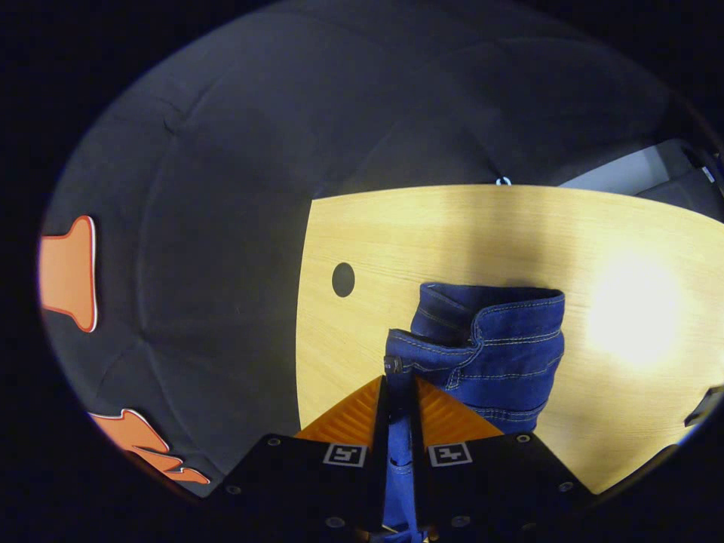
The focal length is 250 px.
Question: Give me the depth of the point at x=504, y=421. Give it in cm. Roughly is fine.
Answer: About 14 cm from the camera.

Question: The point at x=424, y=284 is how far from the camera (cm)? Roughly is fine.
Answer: It's 26 cm away.

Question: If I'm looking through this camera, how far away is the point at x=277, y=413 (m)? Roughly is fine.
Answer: I'd say 0.47 m.

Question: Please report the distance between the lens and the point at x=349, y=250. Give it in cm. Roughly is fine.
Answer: Estimated at 37 cm.

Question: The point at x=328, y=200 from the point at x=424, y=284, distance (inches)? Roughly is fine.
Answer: My estimate is 11 in.

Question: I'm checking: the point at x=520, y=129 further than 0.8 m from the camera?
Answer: no

